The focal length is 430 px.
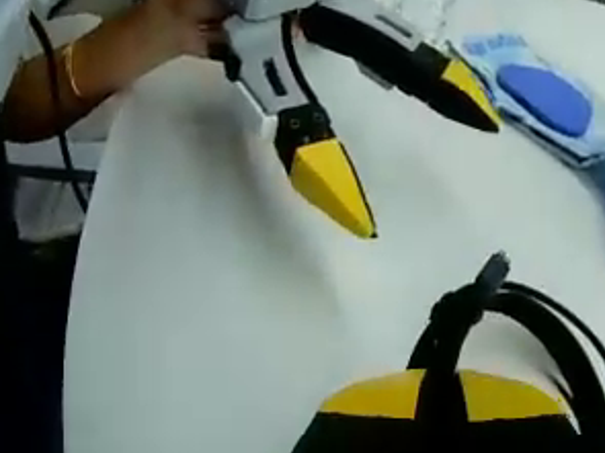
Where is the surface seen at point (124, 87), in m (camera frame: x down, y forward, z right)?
(-0.098, 0.303, -0.143)

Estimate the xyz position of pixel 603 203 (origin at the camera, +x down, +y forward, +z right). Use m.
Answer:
(-0.013, 0.272, 0.225)

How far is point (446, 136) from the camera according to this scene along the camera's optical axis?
1.028 feet

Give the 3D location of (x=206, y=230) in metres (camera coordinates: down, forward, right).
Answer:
(0.003, 0.241, -0.055)

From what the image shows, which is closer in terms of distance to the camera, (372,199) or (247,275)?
(247,275)

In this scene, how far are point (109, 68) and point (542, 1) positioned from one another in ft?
2.467

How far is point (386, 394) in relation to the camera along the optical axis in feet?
0.315

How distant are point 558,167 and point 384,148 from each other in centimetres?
14.4

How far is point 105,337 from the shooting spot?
19.3 cm

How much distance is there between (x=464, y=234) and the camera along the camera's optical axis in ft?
0.813

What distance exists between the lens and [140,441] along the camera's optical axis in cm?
16.3

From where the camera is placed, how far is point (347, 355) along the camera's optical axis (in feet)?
0.641

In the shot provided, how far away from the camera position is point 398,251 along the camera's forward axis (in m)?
0.238

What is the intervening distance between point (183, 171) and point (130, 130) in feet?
0.211

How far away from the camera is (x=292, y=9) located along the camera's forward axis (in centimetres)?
22.0

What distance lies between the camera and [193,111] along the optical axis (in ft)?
1.025

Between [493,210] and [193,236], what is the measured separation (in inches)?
7.33

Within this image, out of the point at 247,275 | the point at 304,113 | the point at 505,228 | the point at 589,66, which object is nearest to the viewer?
the point at 304,113

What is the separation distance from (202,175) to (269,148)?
5.1 centimetres

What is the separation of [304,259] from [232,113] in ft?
0.453

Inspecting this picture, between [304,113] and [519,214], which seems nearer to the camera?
[304,113]

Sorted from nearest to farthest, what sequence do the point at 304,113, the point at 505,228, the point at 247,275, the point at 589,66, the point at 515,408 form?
the point at 515,408 < the point at 304,113 < the point at 247,275 < the point at 505,228 < the point at 589,66
